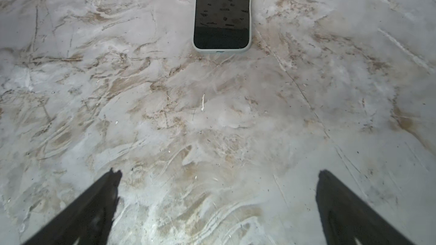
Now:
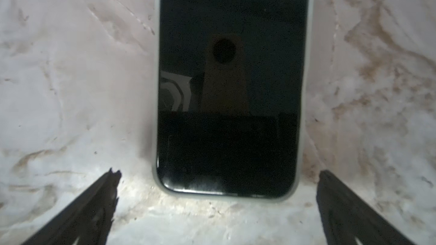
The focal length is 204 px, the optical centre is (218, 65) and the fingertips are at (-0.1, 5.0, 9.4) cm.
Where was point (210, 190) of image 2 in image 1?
[214, 47]
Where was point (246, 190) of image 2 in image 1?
[229, 46]
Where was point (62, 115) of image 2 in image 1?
[156, 29]
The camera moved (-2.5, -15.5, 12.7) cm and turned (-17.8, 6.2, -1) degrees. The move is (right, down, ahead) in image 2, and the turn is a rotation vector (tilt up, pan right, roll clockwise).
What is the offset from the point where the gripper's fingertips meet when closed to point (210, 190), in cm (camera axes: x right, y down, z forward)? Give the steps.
In image 1: (214, 47)
Lens distortion: small
Without the rotation = (214, 47) rotated by (17.8, -6.2, 1) degrees = (191, -22)
Parallax in y = -22 - 190 = -212 px
Pixels from centre = -22 - 65 = -87 px
Depth = (focal length * move down - pixels from centre * move ahead) / parallax = (204 * (-15.5) - (-87) * 12.7) / (-212) = (-3162 - (-1104.9)) / (-212) = -2057.1 / (-212) = 9.7 cm
Right of the camera ≈ -0.4 cm
Down from the camera ≈ 5.5 cm
From the fingertips = (right, down, depth) - fingertips = (-0.4, 5.5, 9.7) - (-0.1, 5.0, 9.4) = (-0.3, 0.5, 0.3) cm
Would closing now pinch that exact spot? yes
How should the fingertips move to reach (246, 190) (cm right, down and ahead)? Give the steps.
In image 1: (229, 46)
Lens distortion: small
Without the rotation = (229, 46) rotated by (17.8, -6.2, 1) degrees = (208, -22)
Parallax in y = -22 - 190 = -212 px
Pixels from centre = -22 - 65 = -87 px
Depth = (focal length * move down - pixels from centre * move ahead) / parallax = (204 * (-15.5) - (-87) * 12.7) / (-212) = (-3162 - (-1104.9)) / (-212) = -2057.1 / (-212) = 9.7 cm
Right of the camera ≈ 1.3 cm
Down from the camera ≈ 5.5 cm
From the fingertips = (right, down, depth) - fingertips = (1.3, 5.5, 9.7) - (-0.1, 5.0, 9.4) = (1.4, 0.5, 0.3) cm
Would closing now pinch that exact spot? yes
